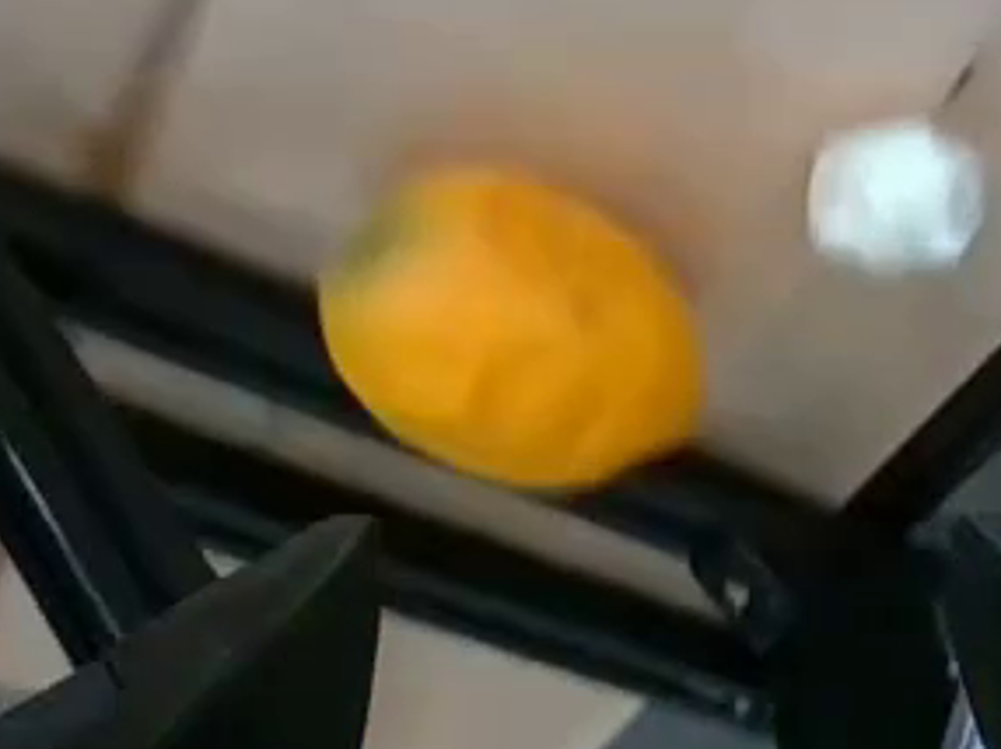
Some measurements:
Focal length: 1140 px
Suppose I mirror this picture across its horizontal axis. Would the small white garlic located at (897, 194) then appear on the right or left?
right
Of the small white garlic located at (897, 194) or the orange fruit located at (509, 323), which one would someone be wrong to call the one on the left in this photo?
the small white garlic
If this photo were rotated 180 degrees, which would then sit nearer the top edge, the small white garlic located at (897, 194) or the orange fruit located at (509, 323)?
the orange fruit
